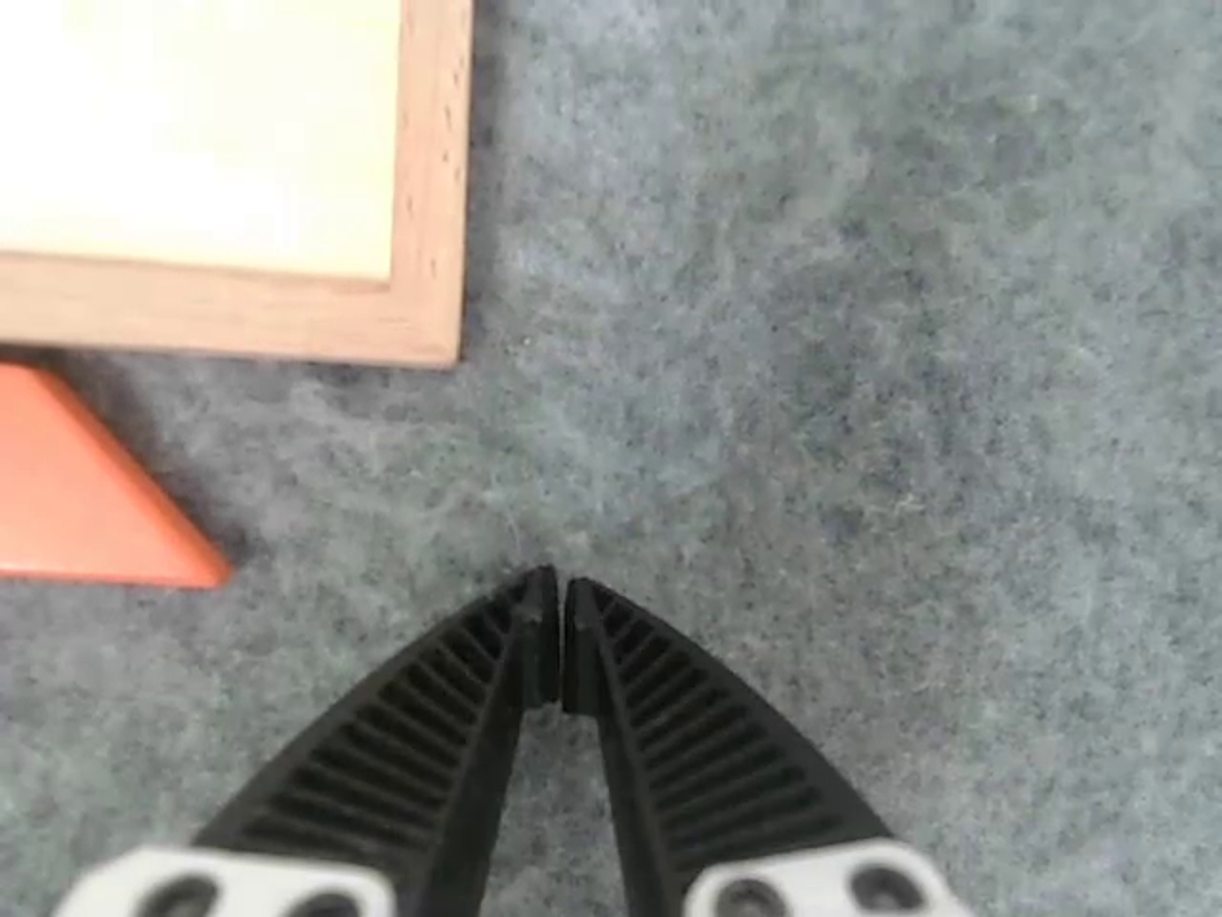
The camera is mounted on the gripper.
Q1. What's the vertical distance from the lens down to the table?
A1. It's 12.7 cm up.

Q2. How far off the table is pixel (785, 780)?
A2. Its height is 4.6 cm.

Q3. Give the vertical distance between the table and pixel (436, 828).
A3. It's 4.4 cm up.

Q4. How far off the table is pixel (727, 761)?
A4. Its height is 4.3 cm.

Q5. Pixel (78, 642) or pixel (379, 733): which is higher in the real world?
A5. It's pixel (379, 733).

